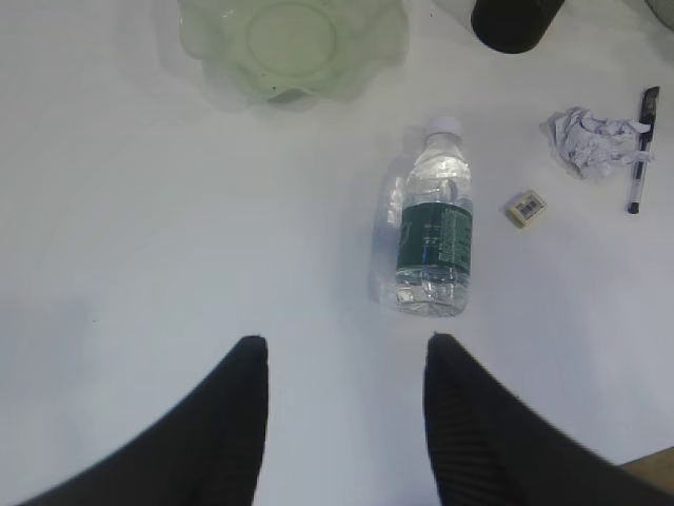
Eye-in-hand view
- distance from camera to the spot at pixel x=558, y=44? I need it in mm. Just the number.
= 556
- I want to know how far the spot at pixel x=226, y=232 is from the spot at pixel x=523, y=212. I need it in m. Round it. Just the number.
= 0.27
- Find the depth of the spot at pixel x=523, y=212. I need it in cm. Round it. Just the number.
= 47
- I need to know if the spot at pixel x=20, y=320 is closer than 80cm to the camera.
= Yep.
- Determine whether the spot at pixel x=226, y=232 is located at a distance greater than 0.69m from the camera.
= Nope.
